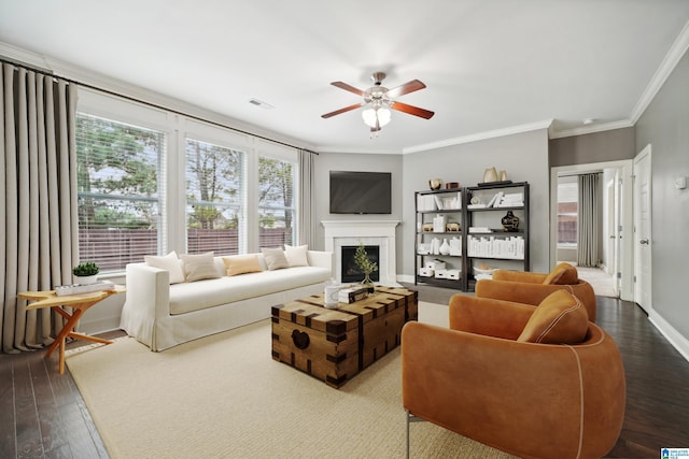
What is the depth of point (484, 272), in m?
4.703
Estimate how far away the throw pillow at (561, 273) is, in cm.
236.3
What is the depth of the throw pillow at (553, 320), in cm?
117.3
